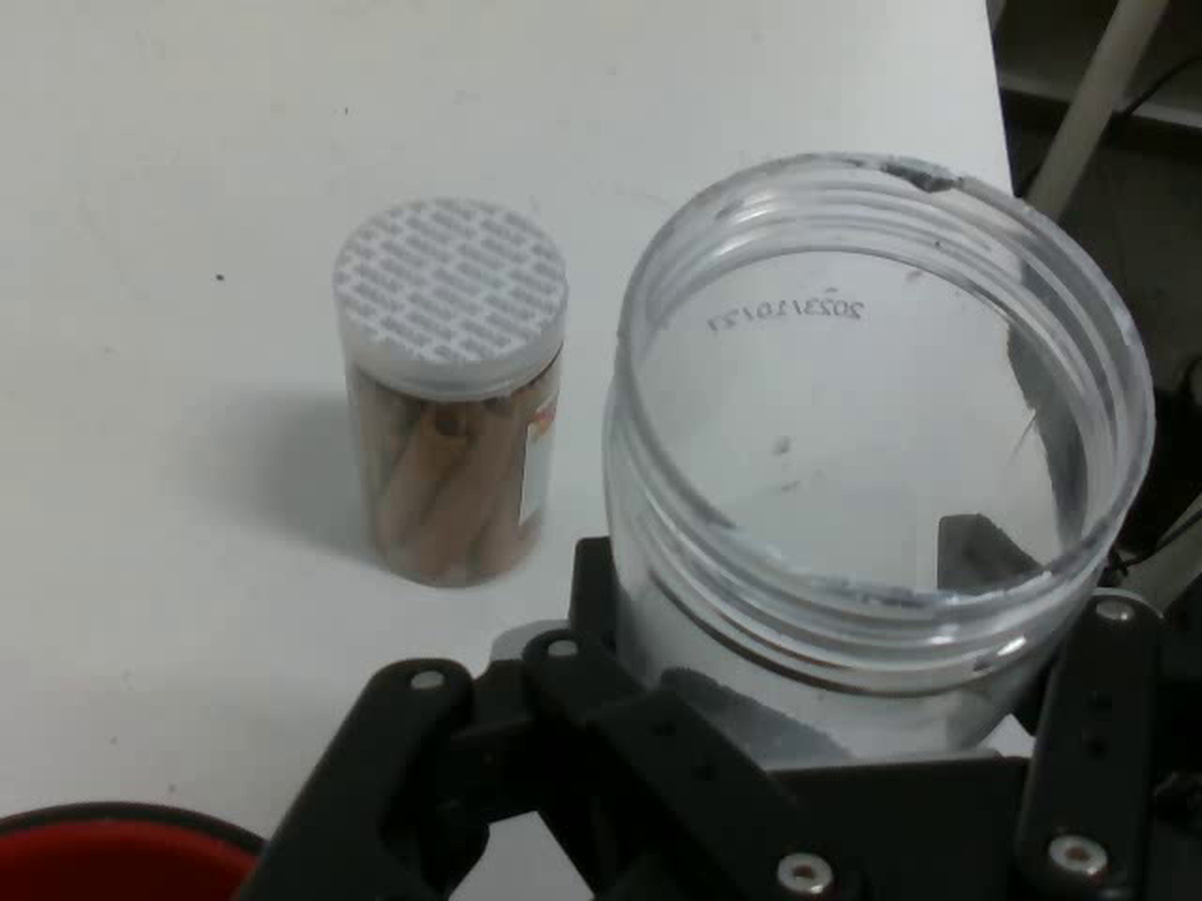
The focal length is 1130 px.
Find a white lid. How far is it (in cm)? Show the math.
Position in the image: (447, 286)
Edge pixels: (337, 299), (566, 299)
Apparent size = 566 − 337 = 229 px
True size ≈ 6.1 cm
Depth = focal length × true size / apparent size = 1130 × 6.1 / 229 = 30.1 cm
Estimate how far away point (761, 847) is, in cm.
9.5
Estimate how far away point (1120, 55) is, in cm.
103.7
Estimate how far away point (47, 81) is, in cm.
51.8
